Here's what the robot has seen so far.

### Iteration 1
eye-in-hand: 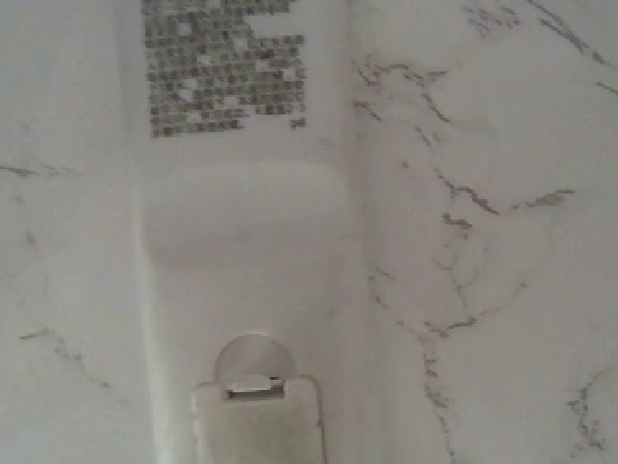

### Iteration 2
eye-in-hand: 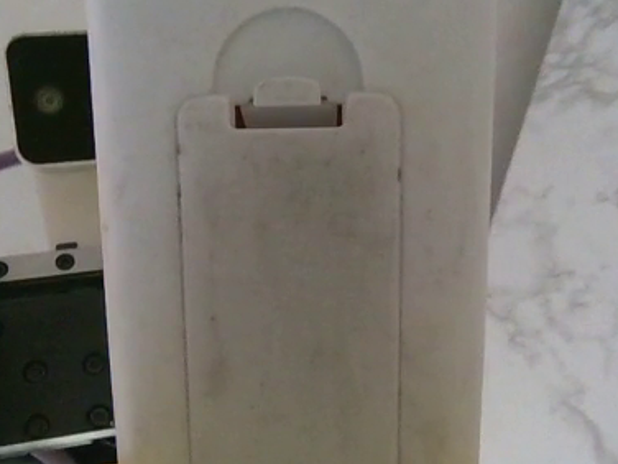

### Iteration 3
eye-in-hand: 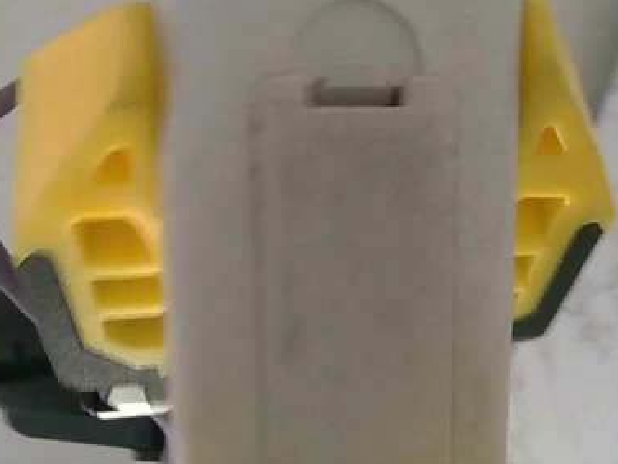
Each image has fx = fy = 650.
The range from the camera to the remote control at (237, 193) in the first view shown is 13.2 centimetres.
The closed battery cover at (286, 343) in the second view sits 7.4 centimetres from the camera.
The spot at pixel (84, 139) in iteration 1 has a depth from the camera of 15.2 centimetres.
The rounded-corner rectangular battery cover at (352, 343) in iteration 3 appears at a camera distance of 8.1 centimetres.
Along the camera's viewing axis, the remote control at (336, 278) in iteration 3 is 8.0 centimetres out.
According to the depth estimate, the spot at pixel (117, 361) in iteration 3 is 11.2 centimetres from the camera.
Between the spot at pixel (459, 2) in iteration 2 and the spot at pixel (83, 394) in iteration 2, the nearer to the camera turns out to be the spot at pixel (459, 2) in iteration 2.
